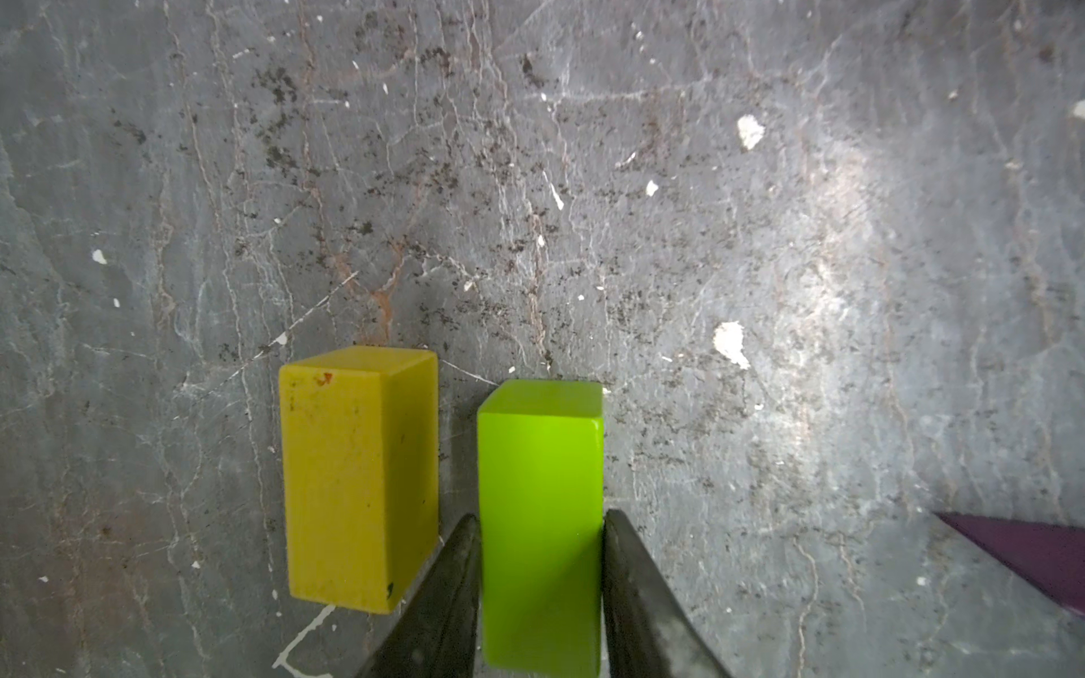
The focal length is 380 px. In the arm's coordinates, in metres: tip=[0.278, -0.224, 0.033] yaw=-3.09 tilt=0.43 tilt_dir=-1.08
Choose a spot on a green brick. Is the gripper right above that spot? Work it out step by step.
Green brick: at (539, 458)
Where the gripper would land: (540, 538)
Gap right in the picture ~ 0.001 m
Gap up in the picture ~ 0.024 m
Picture right, in the arm's axes = (cos(yaw), sin(yaw)) = (cos(-3.09), sin(-3.09)) = (-0.999, -0.052)
Picture up, in the arm's axes = (-sin(yaw), cos(yaw)) = (0.052, -0.999)
Move = gap right * picture right + gap up * picture up = 0.001 * (-0.999, -0.052) + 0.024 * (0.052, -0.999) = (0.000, -0.024) m
Goal = tip + move = (0.278, -0.224) + (0.000, -0.024) = (0.278, -0.248) m
Length of the move = sqrt(0.000**2 + (-0.024)**2) = 0.024 m
Lined up (within 0.02 m)? 0.024 >= 0.02, so no
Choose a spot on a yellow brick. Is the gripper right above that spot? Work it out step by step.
Yellow brick: at (358, 476)
Where the gripper would land: (540, 538)
Gap right in the picture ~ -0.043 m
Gap up in the picture ~ 0.017 m
Picture right, in the arm's axes = (cos(yaw), sin(yaw)) = (cos(-3.09), sin(-3.09)) = (-0.999, -0.052)
Picture up, in the arm's axes = (-sin(yaw), cos(yaw)) = (0.052, -0.999)
Move = gap right * picture right + gap up * picture up = -0.043 * (-0.999, -0.052) + 0.017 * (0.052, -0.999) = (0.044, -0.015) m
Goal = tip + move = (0.278, -0.224) + (0.044, -0.015) = (0.322, -0.239) m
Length of the move = sqrt(0.044**2 + (-0.015)**2) = 0.046 m
Lined up (within 0.02 m)? 0.046 >= 0.02, so no
